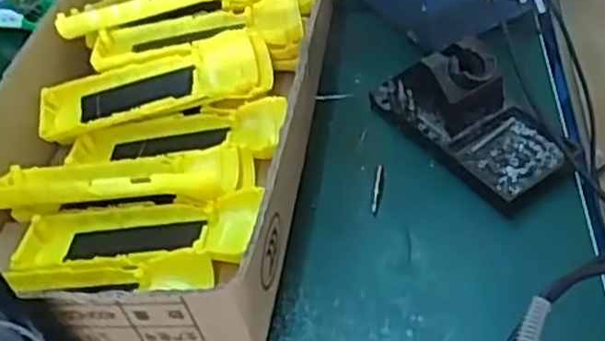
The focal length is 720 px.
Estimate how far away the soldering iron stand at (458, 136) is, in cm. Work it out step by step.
Edge pixels: (417, 61), (528, 201)
Real size: about 12.8 cm
Apparent size = sqrt((528 - 417)^2 + (201 - 61)^2) = 179 px
Depth = focal length * real size / apparent size = 720 * 12.8 / 179 = 51.5 cm
